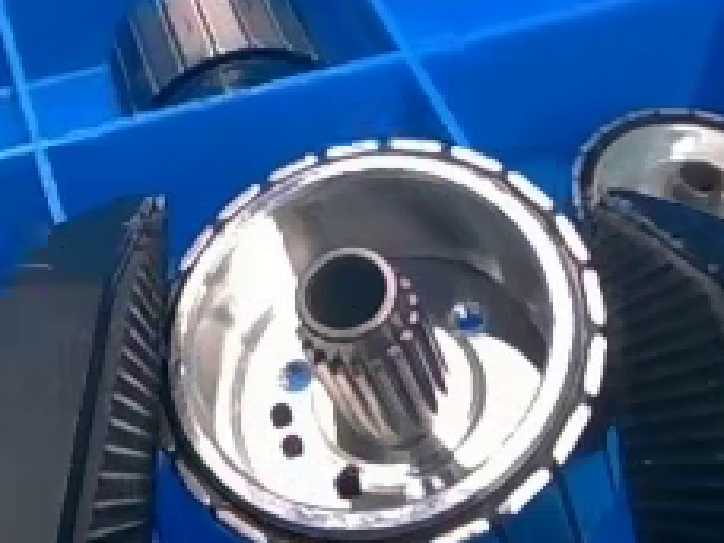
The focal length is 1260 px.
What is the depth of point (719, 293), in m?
0.079
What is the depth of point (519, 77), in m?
0.181
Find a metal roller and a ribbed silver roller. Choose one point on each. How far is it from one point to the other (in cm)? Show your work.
Metal roller: at (220, 30), depth ≈ 18.2 cm
Ribbed silver roller: at (388, 309), depth ≈ 8.6 cm
Difference in the image plane ≈ 2.7 cm
Depth difference = 18.2 - 8.6 = 9.6 cm
Total distance = sqrt(difference in the image plane^2 + depth difference^2) = sqrt(2.7^2 + 9.6^2) = 10.0 cm
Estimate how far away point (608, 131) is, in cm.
18.0
